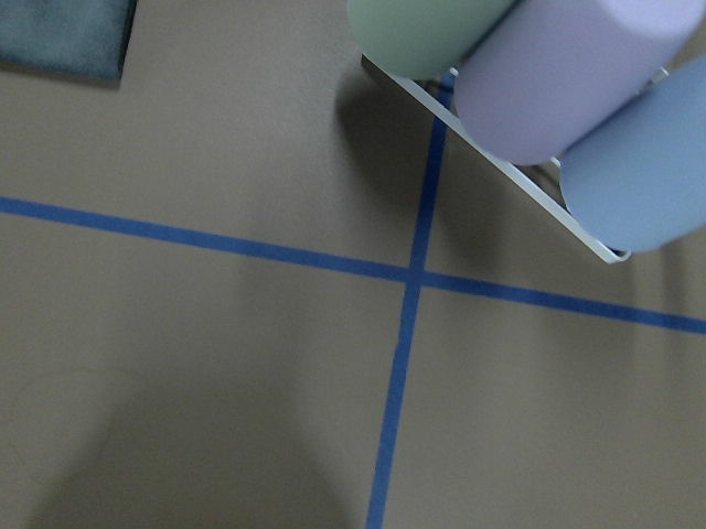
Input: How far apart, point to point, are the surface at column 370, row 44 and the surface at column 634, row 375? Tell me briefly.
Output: Around 26.5 cm, point to point.
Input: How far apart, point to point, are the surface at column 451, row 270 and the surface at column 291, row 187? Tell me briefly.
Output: Around 11.8 cm, point to point.
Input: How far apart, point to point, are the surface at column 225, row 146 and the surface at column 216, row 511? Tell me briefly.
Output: Around 22.8 cm, point to point.
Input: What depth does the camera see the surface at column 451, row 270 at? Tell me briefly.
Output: Roughly 33.3 cm.
